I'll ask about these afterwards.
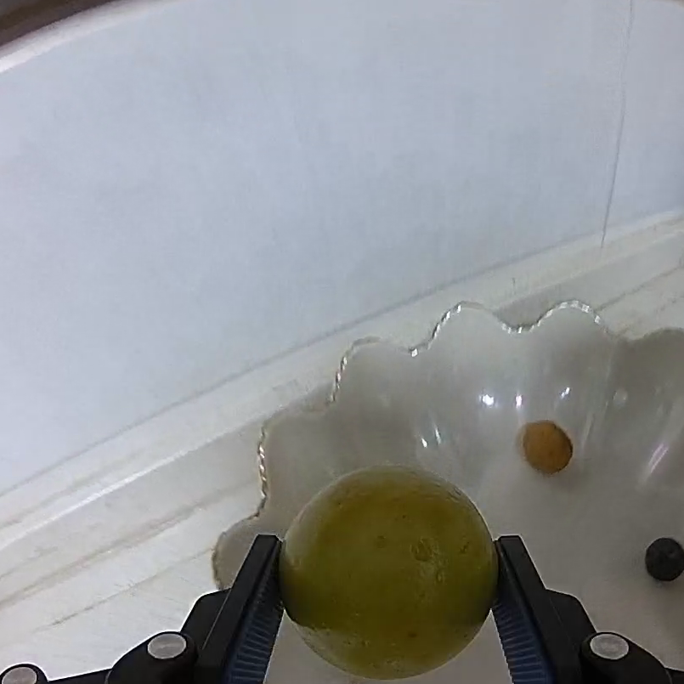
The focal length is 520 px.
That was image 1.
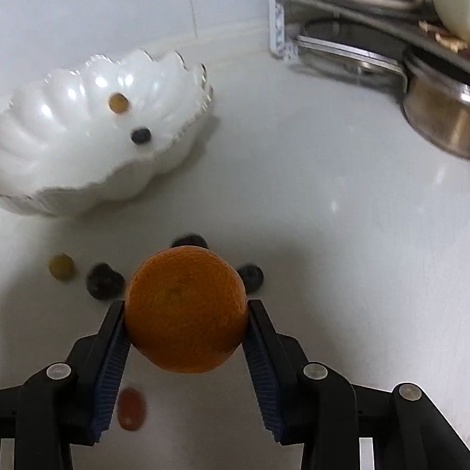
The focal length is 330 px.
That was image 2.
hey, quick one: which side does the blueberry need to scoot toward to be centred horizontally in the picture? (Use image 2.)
Right
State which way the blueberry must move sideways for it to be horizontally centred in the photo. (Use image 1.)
Left
